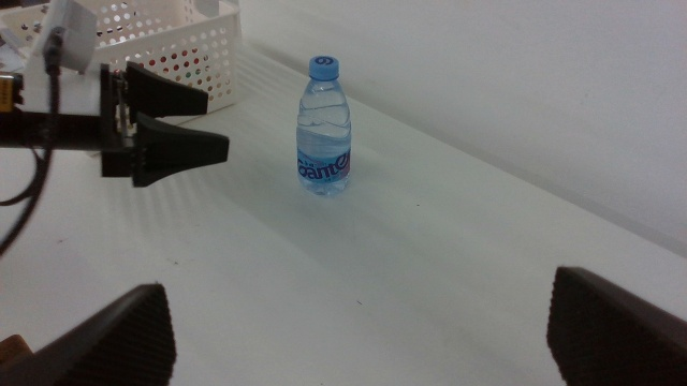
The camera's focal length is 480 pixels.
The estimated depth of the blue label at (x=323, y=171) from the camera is 23in.
